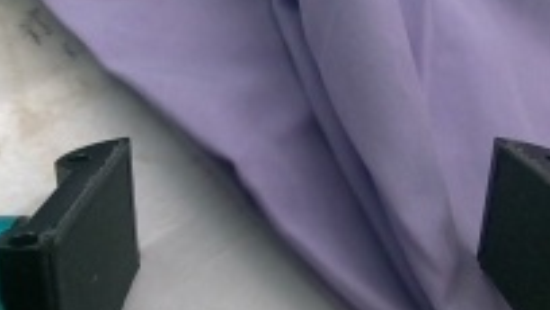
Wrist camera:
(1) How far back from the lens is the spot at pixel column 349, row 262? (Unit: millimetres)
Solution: 93 mm, roughly.
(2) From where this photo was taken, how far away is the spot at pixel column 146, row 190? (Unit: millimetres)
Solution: Estimated at 110 mm.
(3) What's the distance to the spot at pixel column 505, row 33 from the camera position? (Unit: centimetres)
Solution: About 13.0 cm from the camera.
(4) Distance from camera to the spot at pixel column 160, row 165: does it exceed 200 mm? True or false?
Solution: False.
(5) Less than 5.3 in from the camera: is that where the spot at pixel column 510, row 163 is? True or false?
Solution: True.
